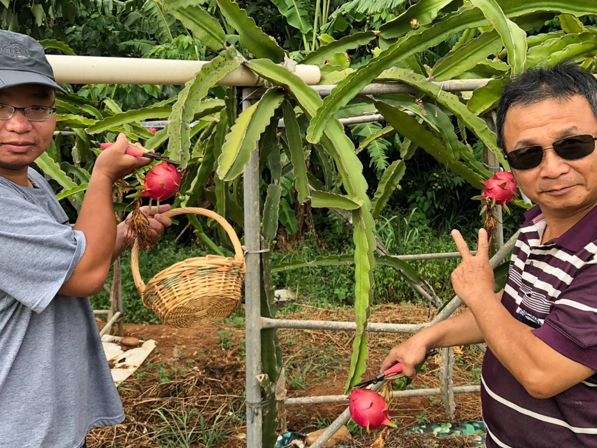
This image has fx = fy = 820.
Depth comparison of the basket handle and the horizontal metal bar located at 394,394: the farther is the horizontal metal bar.
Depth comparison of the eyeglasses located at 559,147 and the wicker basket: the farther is the wicker basket.
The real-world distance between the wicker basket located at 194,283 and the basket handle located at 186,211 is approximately sixteen centimetres.
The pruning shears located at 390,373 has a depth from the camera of one hundred fifty-seven centimetres.
